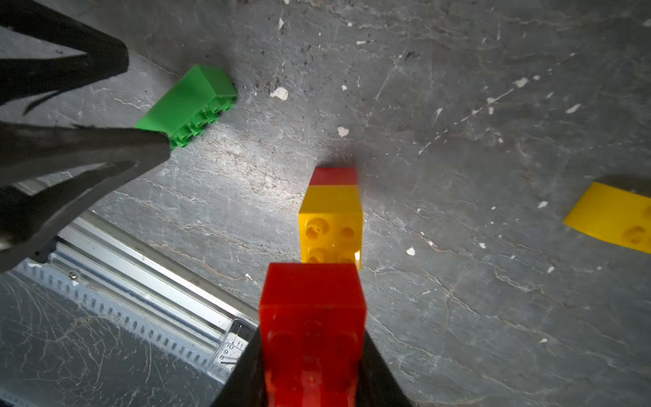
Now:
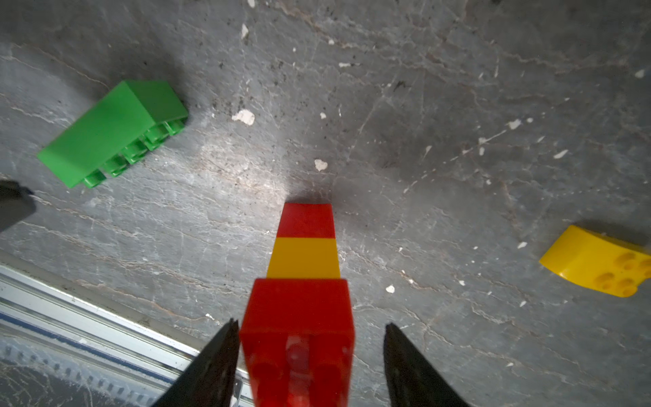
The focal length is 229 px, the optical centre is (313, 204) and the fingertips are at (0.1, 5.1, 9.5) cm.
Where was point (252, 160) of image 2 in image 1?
[285, 131]
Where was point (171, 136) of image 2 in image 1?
[224, 111]
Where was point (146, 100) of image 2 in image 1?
[210, 77]
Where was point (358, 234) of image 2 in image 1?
[378, 196]
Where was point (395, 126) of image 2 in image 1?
[407, 92]
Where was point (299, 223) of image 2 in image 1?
[325, 177]
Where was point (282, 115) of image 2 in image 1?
[311, 89]
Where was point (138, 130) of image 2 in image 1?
[203, 101]
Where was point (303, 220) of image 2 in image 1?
[328, 176]
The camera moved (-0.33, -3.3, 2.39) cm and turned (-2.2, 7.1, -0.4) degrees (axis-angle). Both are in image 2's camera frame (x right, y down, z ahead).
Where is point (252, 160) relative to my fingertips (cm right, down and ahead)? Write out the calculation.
In image 1: (285, 131)
Lens distortion: small
With the camera's turn undone = (285, 131) rotated by (2.2, -7.1, 0.4) degrees = (256, 119)
Disparity in y = 119 - 160 = -41 px
Pixels from centre = 119 - 204 = -85 px
Depth = (focal length × move down - pixels from centre × move ahead) / disparity = (229 × (-3.3) - (-85) × 2.39) / (-41) = (-755.7 - (-203.15)) / (-41) = -552.55 / (-41) = 13.5 cm
Right of the camera ≈ -3.6 cm
Down from the camera ≈ -2.4 cm
Offset = (right, down, depth) - fingertips = (-3.6, -2.4, 13.5) - (0.1, 5.1, 9.5) = (-3.7, -7.5, 4.0) cm
Would closing now pinch that exact spot? no
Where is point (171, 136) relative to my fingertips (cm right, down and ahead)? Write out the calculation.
In image 1: (224, 111)
Lens distortion: small, but non-square pixels can throw off triangulation
Depth by eye ≈ 13.6 cm
Right of the camera ≈ -8.5 cm
Down from the camera ≈ -3.8 cm
Offset = (right, down, depth) - fingertips = (-8.5, -3.8, 13.6) - (0.1, 5.1, 9.5) = (-8.6, -8.9, 4.1) cm
Would closing now pinch that exact spot? no
